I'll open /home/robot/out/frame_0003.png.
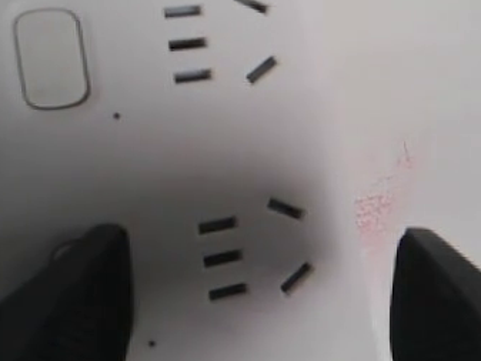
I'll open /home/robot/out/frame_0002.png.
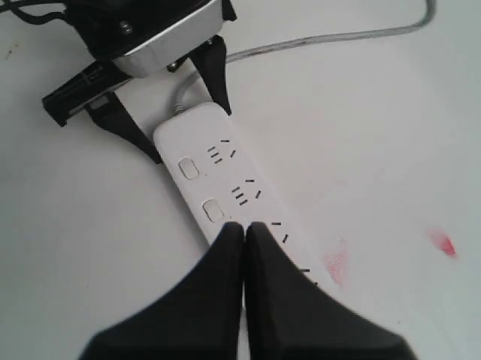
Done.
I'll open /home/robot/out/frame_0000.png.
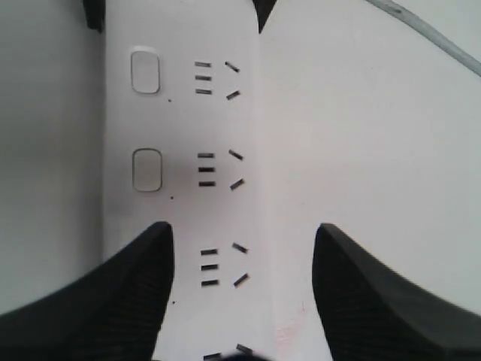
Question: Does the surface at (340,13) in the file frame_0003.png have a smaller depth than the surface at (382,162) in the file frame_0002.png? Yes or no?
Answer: yes

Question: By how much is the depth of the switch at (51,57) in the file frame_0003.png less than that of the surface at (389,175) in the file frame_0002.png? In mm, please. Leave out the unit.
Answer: 227

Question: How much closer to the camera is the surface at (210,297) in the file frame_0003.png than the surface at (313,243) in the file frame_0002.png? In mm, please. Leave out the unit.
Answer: 191

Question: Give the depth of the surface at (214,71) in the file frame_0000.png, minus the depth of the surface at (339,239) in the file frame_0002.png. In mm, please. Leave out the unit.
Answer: -162

